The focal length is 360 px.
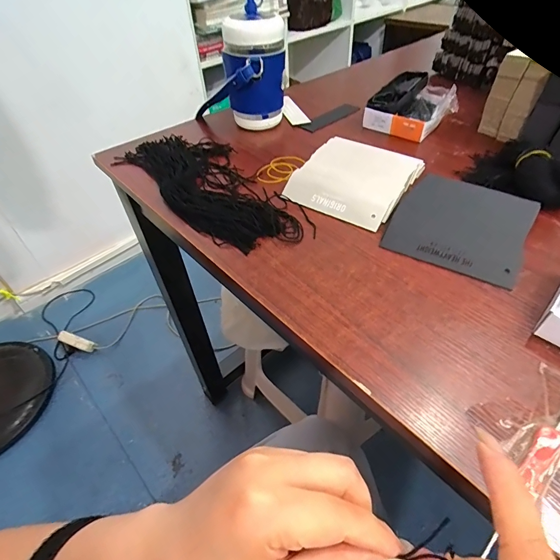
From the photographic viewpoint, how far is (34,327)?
1231 millimetres

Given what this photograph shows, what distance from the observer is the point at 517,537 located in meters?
0.119

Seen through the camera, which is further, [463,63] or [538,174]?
[463,63]

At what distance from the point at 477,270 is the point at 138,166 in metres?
0.455

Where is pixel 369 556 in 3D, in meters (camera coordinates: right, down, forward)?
(0.038, 0.118, 0.154)

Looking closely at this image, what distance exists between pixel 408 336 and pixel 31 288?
1377 millimetres

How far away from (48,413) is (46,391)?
6.4 centimetres

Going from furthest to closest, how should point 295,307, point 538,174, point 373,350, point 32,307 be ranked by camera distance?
point 32,307, point 538,174, point 295,307, point 373,350

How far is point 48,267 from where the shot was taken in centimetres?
126.8

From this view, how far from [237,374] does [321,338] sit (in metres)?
0.761

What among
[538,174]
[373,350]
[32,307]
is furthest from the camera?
[32,307]

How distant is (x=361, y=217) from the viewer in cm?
40.2

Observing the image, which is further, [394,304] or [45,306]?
[45,306]

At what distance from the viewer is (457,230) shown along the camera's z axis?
36.6 cm

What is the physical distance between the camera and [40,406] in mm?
1030

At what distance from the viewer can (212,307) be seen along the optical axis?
1.299m

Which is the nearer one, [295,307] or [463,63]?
[295,307]

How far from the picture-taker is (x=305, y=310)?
12.56 inches

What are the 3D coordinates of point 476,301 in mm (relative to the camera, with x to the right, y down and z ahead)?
(175, 19, 322)

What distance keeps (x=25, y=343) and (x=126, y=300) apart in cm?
34.0

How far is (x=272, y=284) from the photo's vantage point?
344 millimetres

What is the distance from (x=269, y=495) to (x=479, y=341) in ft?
0.741

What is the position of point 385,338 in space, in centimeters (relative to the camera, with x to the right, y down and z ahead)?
(8.7, 4.8, 29.7)
